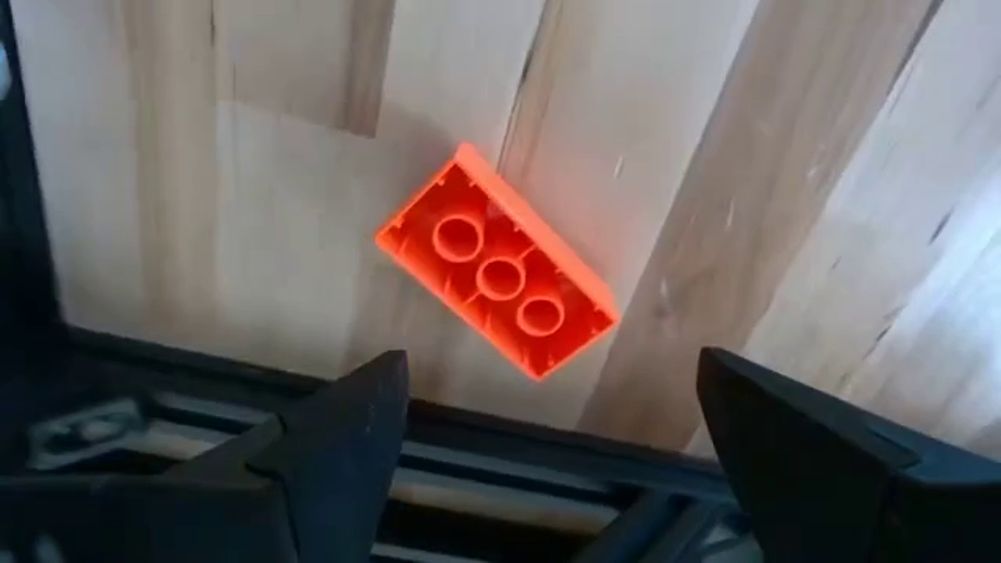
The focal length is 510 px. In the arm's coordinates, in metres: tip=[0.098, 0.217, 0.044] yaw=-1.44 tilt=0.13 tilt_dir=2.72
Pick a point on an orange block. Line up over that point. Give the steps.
Orange block: pixel (466, 236)
Spot straight below the gripper: (555, 292)
Gap right in the image ≈ -0.024 m
Gap up in the image ≈ 0.016 m
Image right, in the arm's axes = (cos(yaw), sin(yaw)) = (cos(-1.44), sin(-1.44)) = (0.130, -0.991)
Image up, in the arm's axes = (-sin(yaw), cos(yaw)) = (0.991, 0.130)
Move = gap right × image right + gap up × image up = -0.024 × (0.130, -0.991) + 0.016 × (0.991, 0.130) = (0.013, 0.026) m
Goal = tip + move = (0.098, 0.217) + (0.013, 0.026) = (0.111, 0.243) m
Length of the move = √(0.013² + 0.026²) = 0.029 m
Lined up before the move (within 0.02 m)? 0.029 ≥ 0.02, so no
